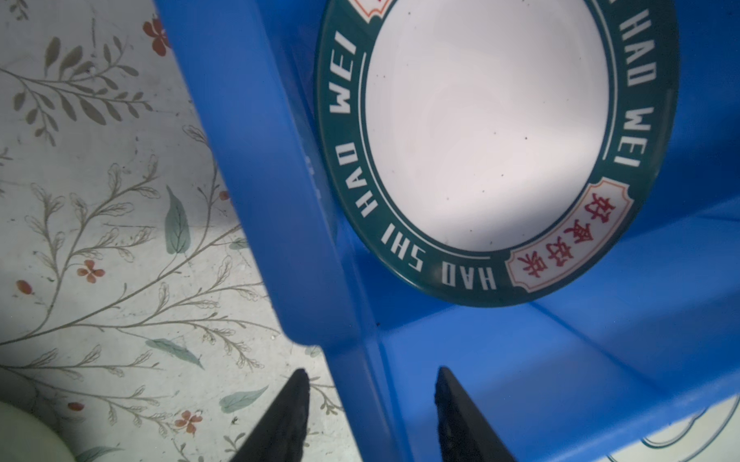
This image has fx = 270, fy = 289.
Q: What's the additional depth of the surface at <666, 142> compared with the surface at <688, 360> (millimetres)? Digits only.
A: 46
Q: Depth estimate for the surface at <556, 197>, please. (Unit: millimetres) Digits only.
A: 166
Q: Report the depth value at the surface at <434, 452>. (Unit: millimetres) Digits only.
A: 105
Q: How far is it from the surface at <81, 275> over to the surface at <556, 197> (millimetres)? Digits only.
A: 277
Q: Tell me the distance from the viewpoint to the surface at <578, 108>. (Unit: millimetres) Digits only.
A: 159
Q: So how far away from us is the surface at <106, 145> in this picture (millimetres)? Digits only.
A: 142
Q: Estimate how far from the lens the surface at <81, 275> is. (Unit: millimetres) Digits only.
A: 152
